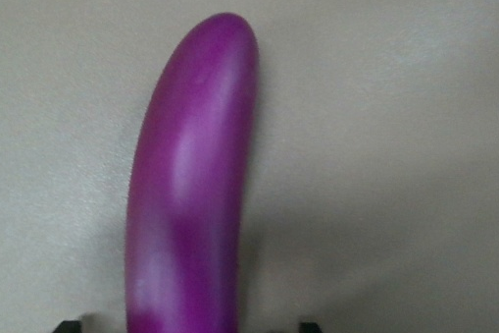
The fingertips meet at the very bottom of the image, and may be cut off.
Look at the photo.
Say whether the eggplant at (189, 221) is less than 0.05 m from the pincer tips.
No.
